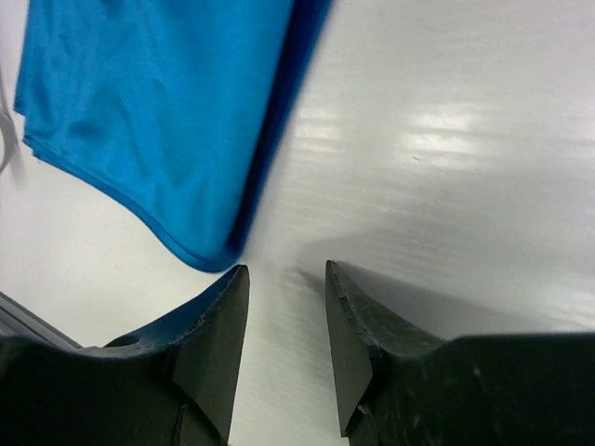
- Please estimate how far the surface at [209, 239] lies from the surface at [301, 17]. [inches] Tell me briefly.
- Looks like 4.1 inches.
- Please estimate how far the surface at [576, 305] lies from the surface at [432, 37]. [inches] Tell me briefly.
- Looks like 3.8 inches.
- Please estimate how far the surface at [152, 40] lies from the surface at [271, 333]. [inches] Tell me briefly.
- Looks like 6.5 inches.
- What distance separates the surface at [152, 40] from the camera? [inches] Answer in a sentence.
- It's about 7.7 inches away.
- Tell me how far into the scene the surface at [209, 239] sits, measured from the camera. [inches] Tell me briefly.
- 6.9 inches, roughly.
